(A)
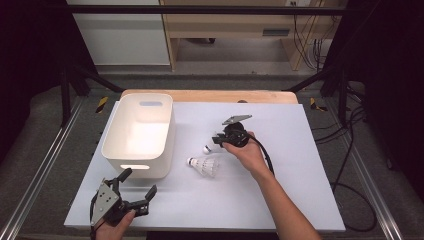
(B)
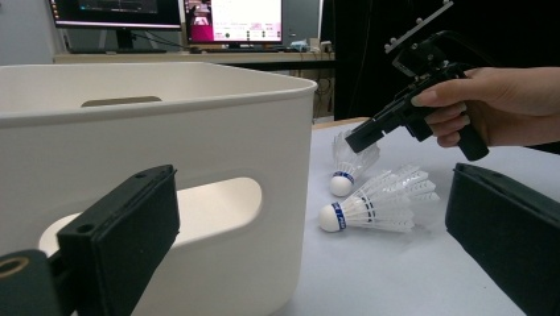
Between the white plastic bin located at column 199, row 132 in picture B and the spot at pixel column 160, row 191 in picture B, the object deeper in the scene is the white plastic bin located at column 199, row 132 in picture B.
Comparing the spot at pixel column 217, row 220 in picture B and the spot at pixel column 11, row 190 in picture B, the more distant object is the spot at pixel column 217, row 220 in picture B.
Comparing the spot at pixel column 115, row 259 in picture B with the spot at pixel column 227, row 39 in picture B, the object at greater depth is the spot at pixel column 227, row 39 in picture B.
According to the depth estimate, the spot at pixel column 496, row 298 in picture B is 203 millimetres from the camera.
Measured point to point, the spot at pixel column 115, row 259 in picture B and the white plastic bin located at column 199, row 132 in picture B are 64 millimetres apart.
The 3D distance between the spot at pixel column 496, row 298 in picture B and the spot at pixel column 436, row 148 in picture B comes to 340 millimetres.
